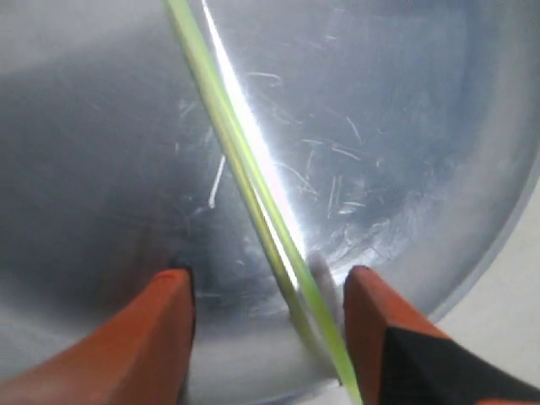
the thin yellow-green stick at (x=239, y=169) offset from gripper (L/R) (centimetres): 1 to the left
wrist cam up-down from the gripper's centerline to the thin yellow-green stick at (x=239, y=169) (centimetres): 3 up
the thin yellow-green stick at (x=239, y=169) axial distance ahead of gripper (centimetres): 3
